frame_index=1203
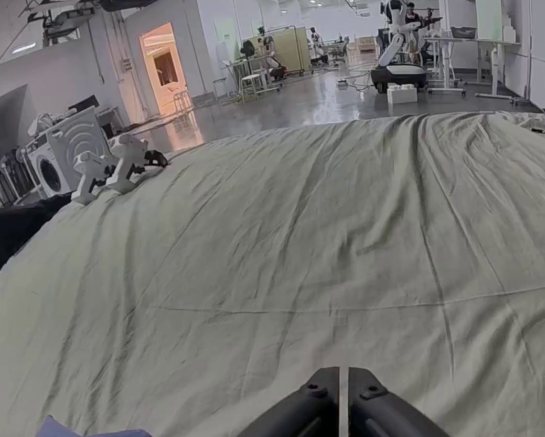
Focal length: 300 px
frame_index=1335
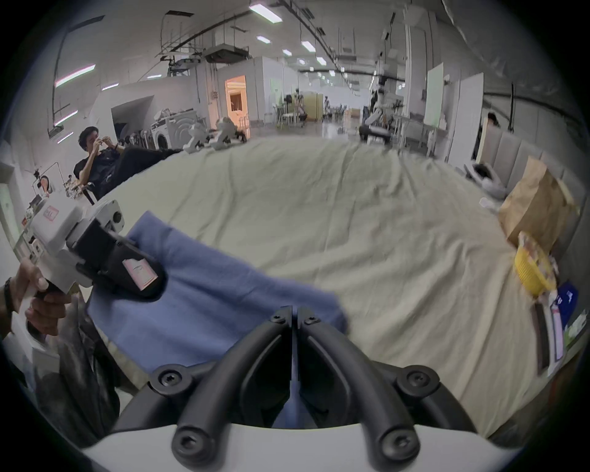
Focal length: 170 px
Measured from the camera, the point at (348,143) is 771mm away.
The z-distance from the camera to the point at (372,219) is 290mm.
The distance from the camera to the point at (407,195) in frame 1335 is 367mm.
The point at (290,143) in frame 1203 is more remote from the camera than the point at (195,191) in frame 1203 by 127mm.
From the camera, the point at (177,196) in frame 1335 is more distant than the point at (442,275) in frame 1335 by 175mm.
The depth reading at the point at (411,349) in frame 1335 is 131mm.
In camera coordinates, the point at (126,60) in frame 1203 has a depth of 6265mm.
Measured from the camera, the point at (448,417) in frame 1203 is 174mm away.
